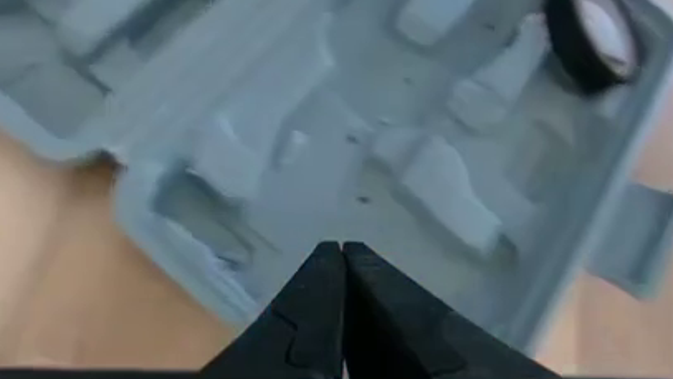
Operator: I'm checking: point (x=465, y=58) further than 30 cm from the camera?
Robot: No.
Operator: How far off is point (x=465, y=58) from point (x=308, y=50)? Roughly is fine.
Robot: 7 cm.
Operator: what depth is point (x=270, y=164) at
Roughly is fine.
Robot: 16 cm.
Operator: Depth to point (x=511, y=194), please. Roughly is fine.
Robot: 20 cm.
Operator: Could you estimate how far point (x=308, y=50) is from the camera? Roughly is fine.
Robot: 17 cm.
